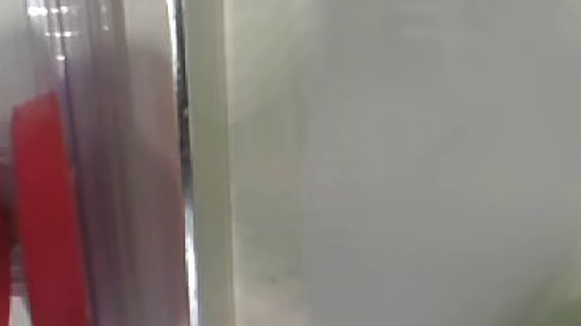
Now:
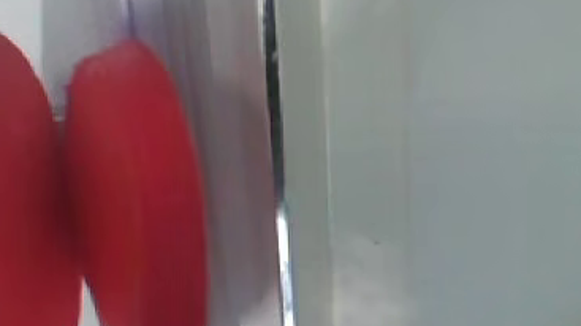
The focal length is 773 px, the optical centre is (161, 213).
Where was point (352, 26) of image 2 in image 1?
[252, 90]
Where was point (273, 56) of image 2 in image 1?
[184, 112]
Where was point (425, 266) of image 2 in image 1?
[313, 298]
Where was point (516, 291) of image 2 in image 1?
[389, 321]
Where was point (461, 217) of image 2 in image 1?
[342, 256]
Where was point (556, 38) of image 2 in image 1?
[415, 108]
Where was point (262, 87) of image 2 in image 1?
[176, 139]
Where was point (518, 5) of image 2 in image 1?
[385, 80]
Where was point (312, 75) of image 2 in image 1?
[219, 130]
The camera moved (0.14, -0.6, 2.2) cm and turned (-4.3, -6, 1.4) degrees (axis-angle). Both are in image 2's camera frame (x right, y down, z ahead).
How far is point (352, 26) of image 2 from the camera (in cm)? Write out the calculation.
Same point in image 1: (252, 90)
Lens distortion: small
With the camera's turn undone = (252, 90) rotated by (4.3, 6, -1.4) degrees = (334, 24)
Parallax in x = 334 - 352 = -18 px
Pixels from centre = 334 - 161 = 173 px
Depth = (focal length * move right - pixels from centre * move ahead) / parallax = (773 * 0.14 - 173 * 2.2) / (-18) = (108.22 - 380.6) / (-18) = -272.38 / (-18) = 15.1 cm
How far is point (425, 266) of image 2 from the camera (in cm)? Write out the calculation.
Same point in image 1: (313, 298)
Lens distortion: small
With the camera's turn undone = (313, 298) rotated by (4.3, 6, -1.4) degrees = (400, 236)
Parallax in y = 236 - 266 = -30 px
Pixels from centre = 236 - 213 = 23 px
Depth = (focal length * move down - pixels from centre * move ahead) / parallax = (773 * (-0.6) - 23 * 2.2) / (-30) = (-463.8 - 50.6) / (-30) = -514.4 / (-30) = 17.1 cm
